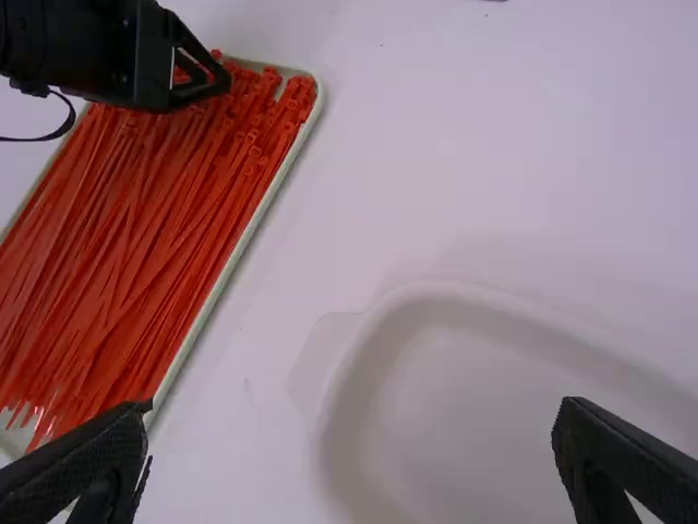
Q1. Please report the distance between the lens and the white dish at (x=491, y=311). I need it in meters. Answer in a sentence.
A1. The white dish at (x=491, y=311) has a depth from the camera of 0.231 meters.

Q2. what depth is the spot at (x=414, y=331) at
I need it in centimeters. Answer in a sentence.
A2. In camera coordinates, the spot at (x=414, y=331) has a depth of 25.8 centimeters.

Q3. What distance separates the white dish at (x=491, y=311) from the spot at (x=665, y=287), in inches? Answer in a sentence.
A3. The distance separating the white dish at (x=491, y=311) and the spot at (x=665, y=287) is roughly 3.9 inches.

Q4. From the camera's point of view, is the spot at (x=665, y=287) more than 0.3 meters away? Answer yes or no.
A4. No.

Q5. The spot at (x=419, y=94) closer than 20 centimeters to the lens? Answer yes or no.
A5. No.

